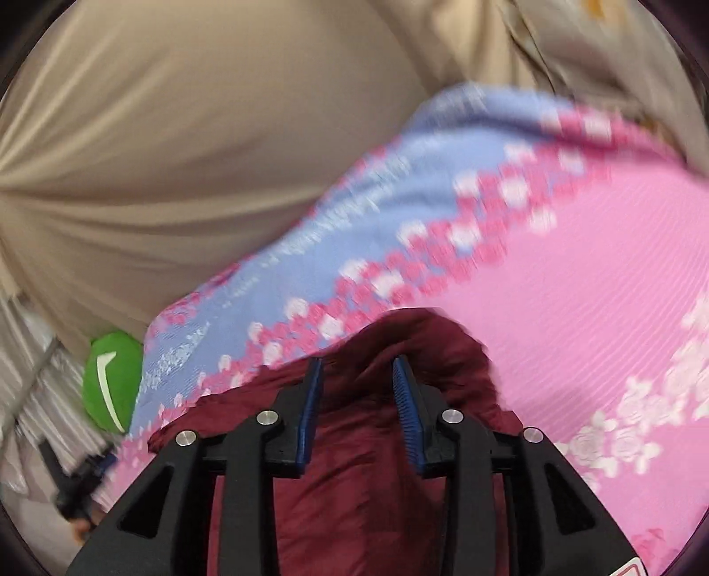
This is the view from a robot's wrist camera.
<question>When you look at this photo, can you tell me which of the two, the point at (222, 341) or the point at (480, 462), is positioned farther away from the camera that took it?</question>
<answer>point at (222, 341)</answer>
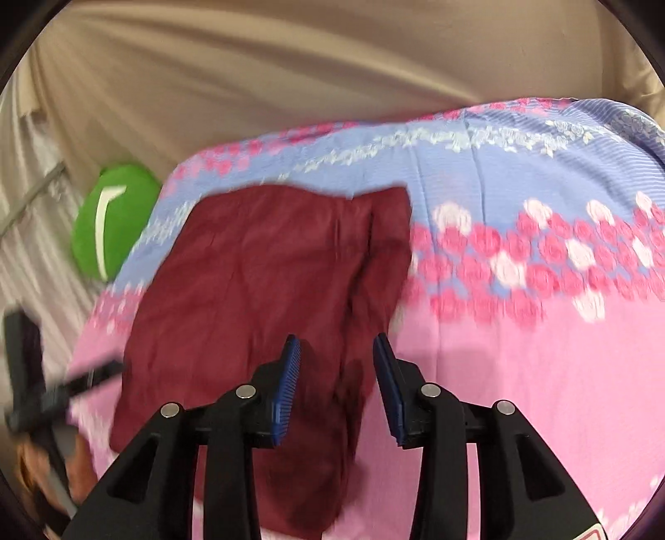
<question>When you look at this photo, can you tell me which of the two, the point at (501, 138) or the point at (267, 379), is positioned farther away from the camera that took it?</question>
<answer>point at (501, 138)</answer>
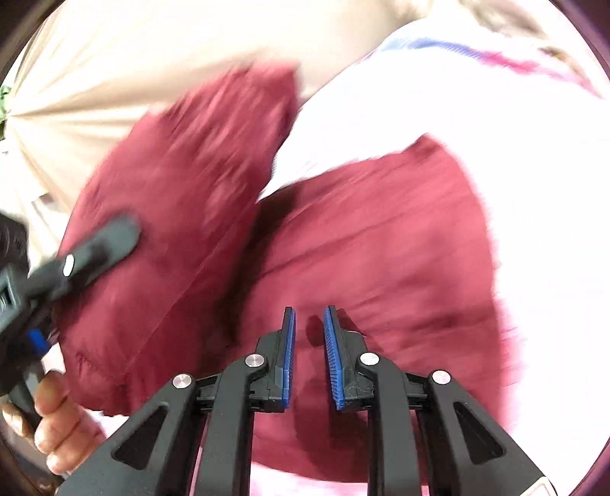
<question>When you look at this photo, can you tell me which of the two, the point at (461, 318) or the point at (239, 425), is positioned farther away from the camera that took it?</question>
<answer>point at (461, 318)</answer>
